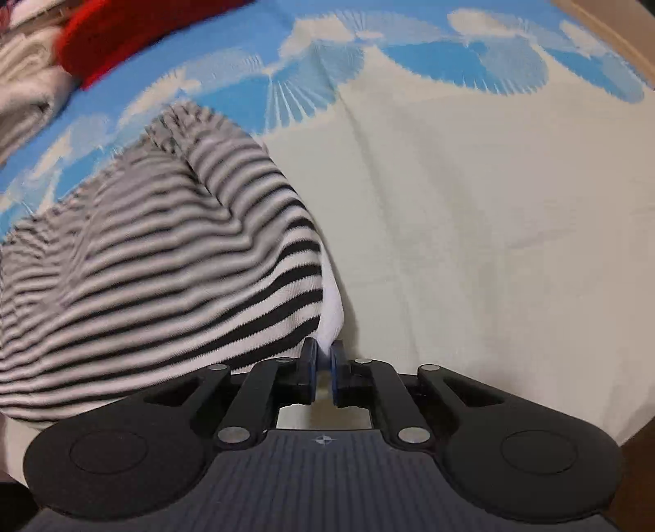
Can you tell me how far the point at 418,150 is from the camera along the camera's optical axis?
0.254m

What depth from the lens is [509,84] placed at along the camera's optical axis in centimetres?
28.1

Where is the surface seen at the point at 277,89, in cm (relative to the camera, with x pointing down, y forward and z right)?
(-23.4, 33.4, -5.8)

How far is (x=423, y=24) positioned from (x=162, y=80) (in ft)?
1.579

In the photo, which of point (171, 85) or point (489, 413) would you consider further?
point (171, 85)

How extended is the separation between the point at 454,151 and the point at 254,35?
45.5cm

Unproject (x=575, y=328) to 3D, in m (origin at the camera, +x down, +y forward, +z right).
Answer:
(0.041, 0.172, 0.191)

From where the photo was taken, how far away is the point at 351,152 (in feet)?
0.870

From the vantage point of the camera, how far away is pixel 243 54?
15.89 inches

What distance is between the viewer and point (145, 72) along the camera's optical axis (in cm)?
48.1

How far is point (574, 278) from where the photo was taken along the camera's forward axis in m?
0.185

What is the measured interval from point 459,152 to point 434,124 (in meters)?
0.044

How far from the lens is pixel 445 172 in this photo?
9.47 inches

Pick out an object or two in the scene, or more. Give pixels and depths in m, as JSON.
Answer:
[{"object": "bed", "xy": [470, 213], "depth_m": 0.222}]

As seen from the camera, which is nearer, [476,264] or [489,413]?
[489,413]

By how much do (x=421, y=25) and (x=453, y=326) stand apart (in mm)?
487

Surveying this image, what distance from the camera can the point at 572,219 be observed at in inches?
8.00
